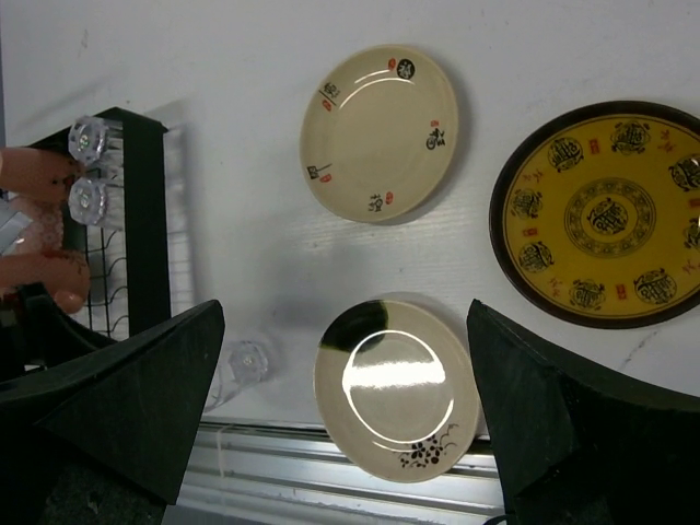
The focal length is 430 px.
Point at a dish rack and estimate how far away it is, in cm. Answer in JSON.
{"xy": [142, 261], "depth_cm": 45.4}
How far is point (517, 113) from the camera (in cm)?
32.8
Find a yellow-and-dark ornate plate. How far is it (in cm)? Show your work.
Location: (596, 197)
Edge pixels: (594, 105), (594, 326)
Apparent size = 326 - 105 = 221 px
Real size ≈ 15.1 cm
Depth = focal length * real size / apparent size = 430 * 15.1 / 221 = 29.4 cm
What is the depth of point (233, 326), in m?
0.467
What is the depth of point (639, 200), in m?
0.285
